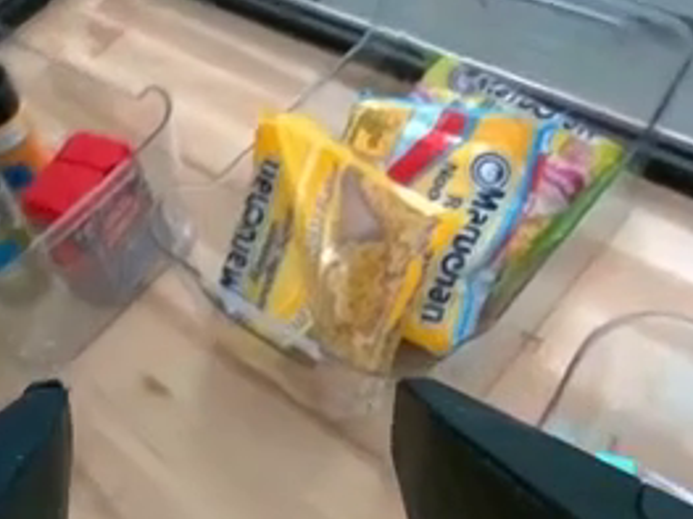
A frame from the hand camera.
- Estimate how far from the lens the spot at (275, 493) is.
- Roughly 0.438 metres
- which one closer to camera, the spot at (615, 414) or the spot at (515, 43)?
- The spot at (615, 414)
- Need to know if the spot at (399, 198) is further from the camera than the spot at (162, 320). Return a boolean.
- False
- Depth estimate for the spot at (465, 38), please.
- Roughly 0.576 metres
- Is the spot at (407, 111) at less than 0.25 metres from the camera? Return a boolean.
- False
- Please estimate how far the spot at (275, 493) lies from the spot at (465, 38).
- Roughly 0.314 metres
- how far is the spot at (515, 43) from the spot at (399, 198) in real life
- Roughly 0.216 metres
